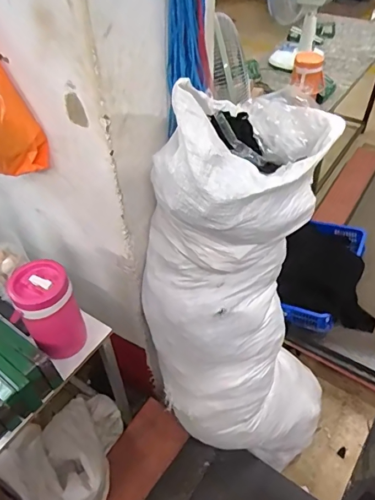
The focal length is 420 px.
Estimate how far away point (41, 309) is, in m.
1.016
